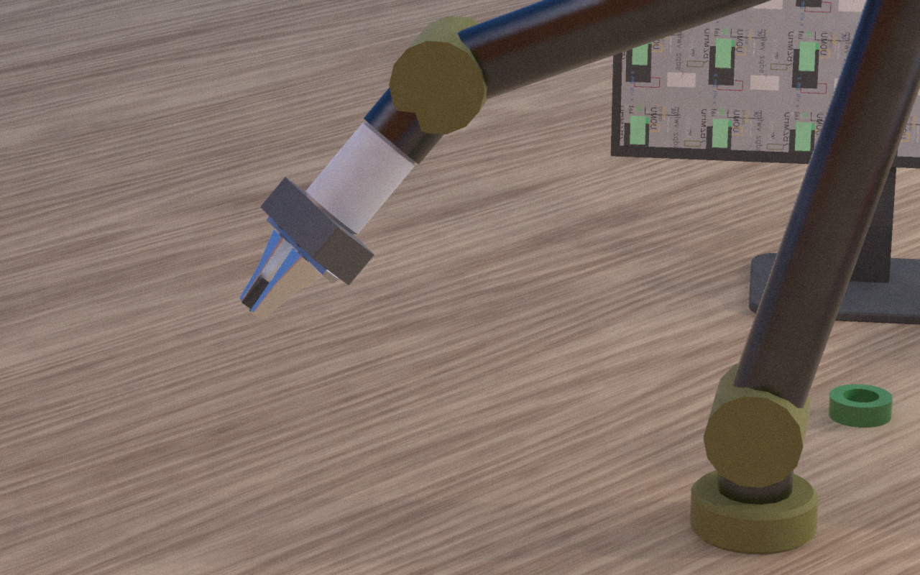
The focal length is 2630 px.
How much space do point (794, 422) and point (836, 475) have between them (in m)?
0.199

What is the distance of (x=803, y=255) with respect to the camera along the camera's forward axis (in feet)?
6.502

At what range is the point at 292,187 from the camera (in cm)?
212.0

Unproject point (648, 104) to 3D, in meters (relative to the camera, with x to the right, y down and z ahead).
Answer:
(0.185, -0.179, 2.574)

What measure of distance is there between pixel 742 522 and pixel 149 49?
1669mm

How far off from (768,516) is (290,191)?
1.514ft

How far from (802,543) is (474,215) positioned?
34.20 inches

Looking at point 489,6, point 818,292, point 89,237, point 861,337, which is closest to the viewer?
point 818,292

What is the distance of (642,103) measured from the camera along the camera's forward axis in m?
2.574

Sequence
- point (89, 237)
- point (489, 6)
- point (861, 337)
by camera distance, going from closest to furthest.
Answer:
point (861, 337) < point (89, 237) < point (489, 6)

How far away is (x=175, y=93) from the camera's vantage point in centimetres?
330.2

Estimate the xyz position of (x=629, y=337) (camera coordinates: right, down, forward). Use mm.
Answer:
(161, 47, 2498)

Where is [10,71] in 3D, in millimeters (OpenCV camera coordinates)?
(-580, -279, 3396)

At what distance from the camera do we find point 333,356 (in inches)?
96.39

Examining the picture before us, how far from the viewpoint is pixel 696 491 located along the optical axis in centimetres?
207.9

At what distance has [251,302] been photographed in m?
2.121

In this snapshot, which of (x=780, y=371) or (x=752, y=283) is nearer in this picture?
(x=780, y=371)

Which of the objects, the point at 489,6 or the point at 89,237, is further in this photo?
the point at 489,6

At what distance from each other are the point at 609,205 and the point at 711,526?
2.855 ft

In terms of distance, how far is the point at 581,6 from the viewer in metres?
2.016

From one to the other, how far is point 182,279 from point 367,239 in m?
0.221

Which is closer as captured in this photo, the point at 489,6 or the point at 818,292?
the point at 818,292

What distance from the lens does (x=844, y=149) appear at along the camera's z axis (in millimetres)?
1948
